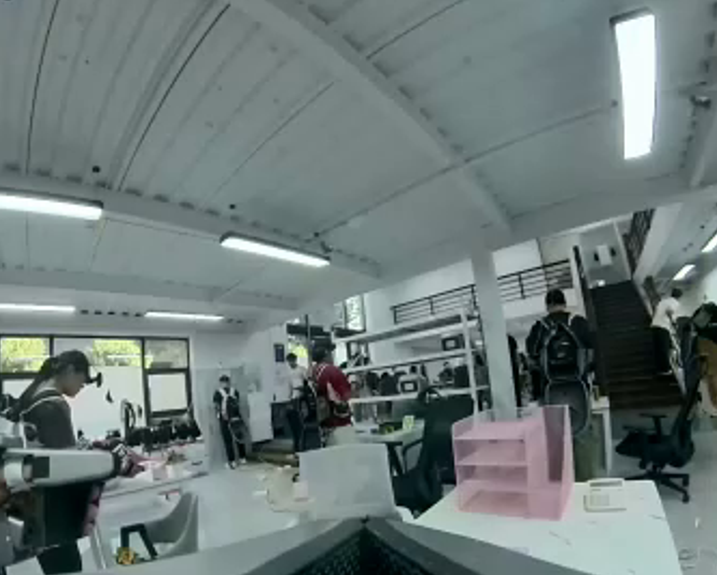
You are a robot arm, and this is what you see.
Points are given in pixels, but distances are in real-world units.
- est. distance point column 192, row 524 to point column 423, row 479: 4 ft
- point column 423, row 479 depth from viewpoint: 6 ft
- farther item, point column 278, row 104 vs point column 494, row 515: point column 278, row 104
